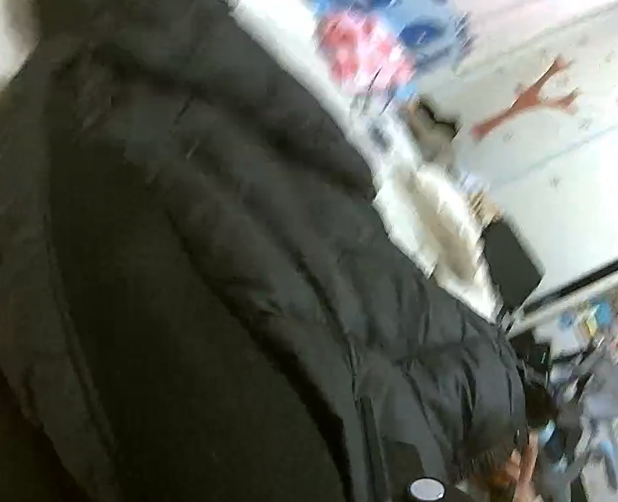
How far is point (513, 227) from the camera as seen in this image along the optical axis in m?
1.690

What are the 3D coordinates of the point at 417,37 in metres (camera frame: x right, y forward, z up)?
(0.445, 1.581, 0.940)

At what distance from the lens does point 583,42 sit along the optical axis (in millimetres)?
1627

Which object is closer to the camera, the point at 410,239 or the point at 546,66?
the point at 410,239

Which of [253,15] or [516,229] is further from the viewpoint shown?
[516,229]

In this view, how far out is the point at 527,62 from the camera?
178.2 cm

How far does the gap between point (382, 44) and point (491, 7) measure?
63.9 cm

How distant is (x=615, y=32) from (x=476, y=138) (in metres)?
1.075

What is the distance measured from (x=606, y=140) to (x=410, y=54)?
1.025 m

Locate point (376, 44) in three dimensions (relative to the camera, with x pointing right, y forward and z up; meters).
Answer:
(0.227, 1.333, 0.742)

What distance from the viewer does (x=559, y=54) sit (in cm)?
169.4

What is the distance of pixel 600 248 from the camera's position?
1.566m

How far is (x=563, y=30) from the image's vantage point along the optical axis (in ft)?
5.515

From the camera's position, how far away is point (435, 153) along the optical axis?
1.350 m

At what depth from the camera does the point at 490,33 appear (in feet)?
5.385

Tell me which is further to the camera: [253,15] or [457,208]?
[457,208]

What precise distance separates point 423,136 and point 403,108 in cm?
14.6

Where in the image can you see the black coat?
[210, 331]
